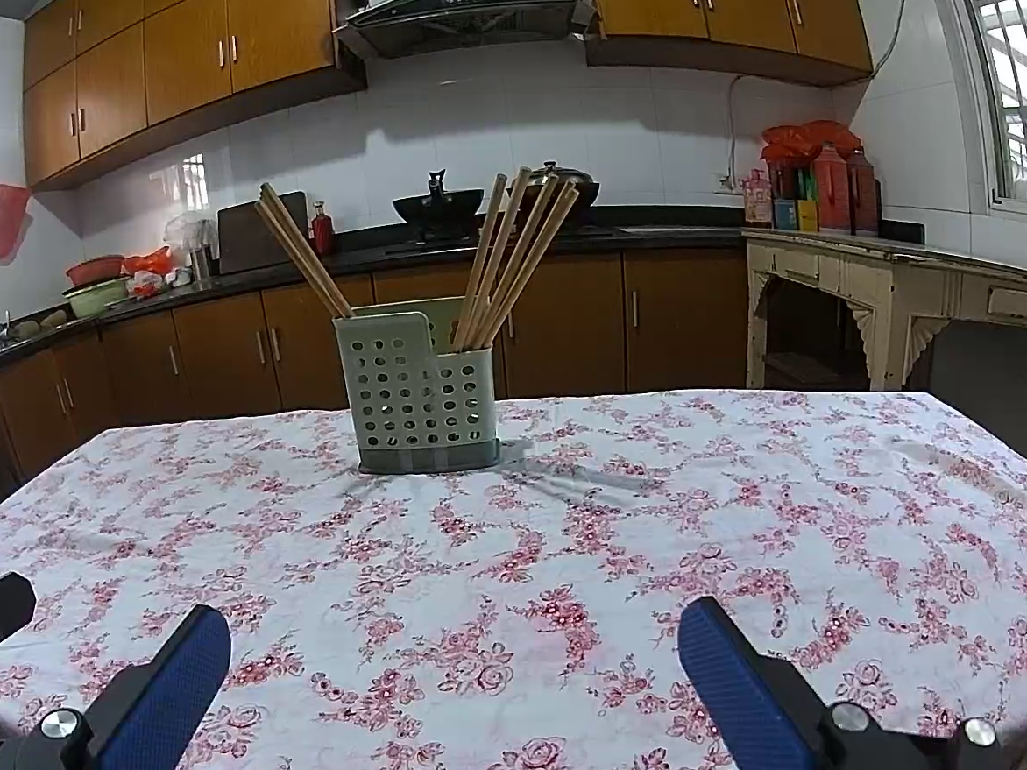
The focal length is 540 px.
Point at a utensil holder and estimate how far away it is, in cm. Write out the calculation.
Position in the image: (420, 398)
Edges: (348, 393), (493, 380)
Size in the image = √((493 − 348)² + (393 − 380)²) = 146 px
True size ≈ 12.6 cm
Depth = focal length × true size / size in the image = 540 × 12.6 / 146 = 46.6 cm
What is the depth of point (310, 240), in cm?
207.5
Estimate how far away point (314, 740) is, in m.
0.23
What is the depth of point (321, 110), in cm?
187.4
